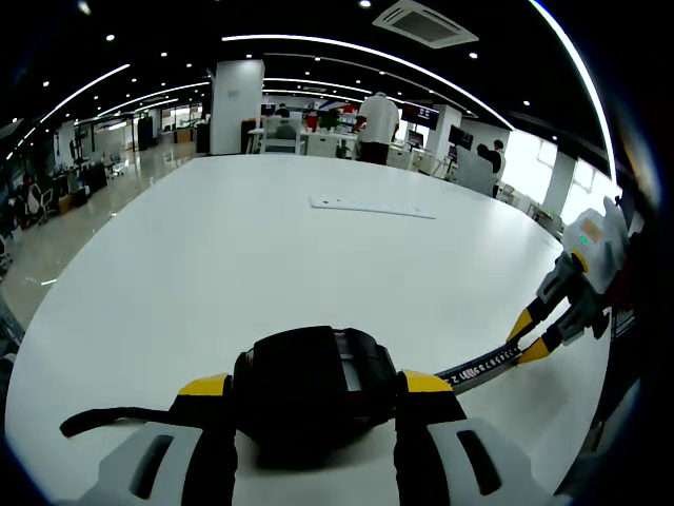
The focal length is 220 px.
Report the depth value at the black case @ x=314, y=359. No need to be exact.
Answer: 8 centimeters
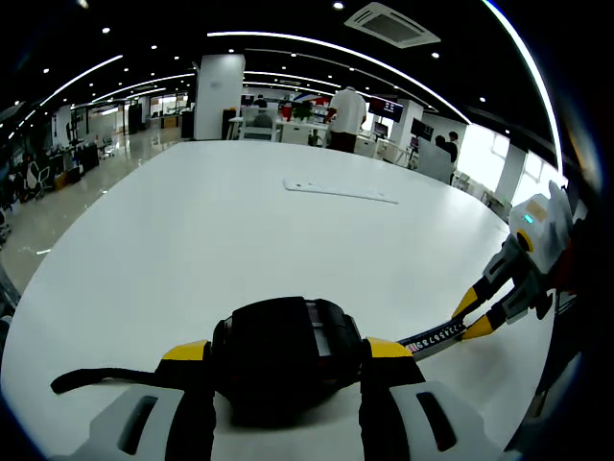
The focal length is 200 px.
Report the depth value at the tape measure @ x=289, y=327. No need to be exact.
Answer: 8 centimeters
